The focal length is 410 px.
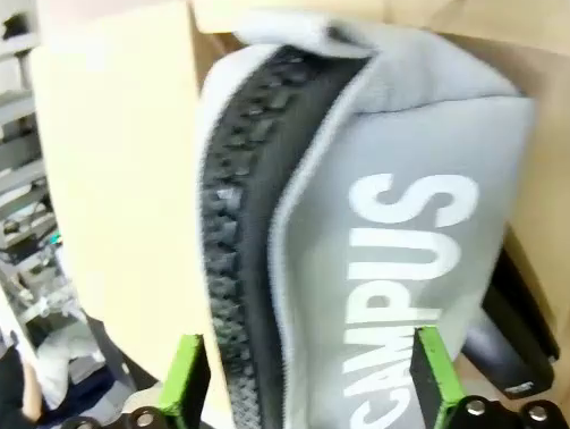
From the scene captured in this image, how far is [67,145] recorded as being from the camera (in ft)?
0.788

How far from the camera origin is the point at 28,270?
1.748m

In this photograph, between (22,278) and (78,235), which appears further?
(22,278)

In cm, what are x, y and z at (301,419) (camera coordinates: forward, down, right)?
(14.5, 7.8, 0.7)

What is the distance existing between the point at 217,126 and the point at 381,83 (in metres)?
0.040

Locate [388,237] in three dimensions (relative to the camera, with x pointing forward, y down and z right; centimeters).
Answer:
(12.1, 0.7, 3.1)

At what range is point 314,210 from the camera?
0.110m

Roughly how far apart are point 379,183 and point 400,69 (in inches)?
1.26

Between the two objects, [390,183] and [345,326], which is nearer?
[390,183]

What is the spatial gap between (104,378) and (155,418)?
262.3 centimetres

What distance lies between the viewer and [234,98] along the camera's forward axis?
0.320ft

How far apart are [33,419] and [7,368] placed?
343mm

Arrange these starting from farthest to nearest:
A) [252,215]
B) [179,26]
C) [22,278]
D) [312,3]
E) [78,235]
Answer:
[22,278], [78,235], [179,26], [312,3], [252,215]

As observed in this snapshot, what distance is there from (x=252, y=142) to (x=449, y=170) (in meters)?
0.055

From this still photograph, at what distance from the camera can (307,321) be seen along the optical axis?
12.8 centimetres

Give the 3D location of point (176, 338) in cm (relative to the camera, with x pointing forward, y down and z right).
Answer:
(24.6, 7.7, -6.9)

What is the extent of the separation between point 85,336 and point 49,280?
16.55 inches

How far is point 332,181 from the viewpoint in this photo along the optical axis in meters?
0.107

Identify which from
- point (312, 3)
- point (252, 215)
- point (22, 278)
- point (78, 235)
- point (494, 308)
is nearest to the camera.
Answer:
point (252, 215)

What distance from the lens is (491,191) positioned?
0.114m

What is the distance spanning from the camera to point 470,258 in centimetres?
13.0

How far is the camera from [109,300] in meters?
0.290

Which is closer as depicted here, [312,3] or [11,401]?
[312,3]
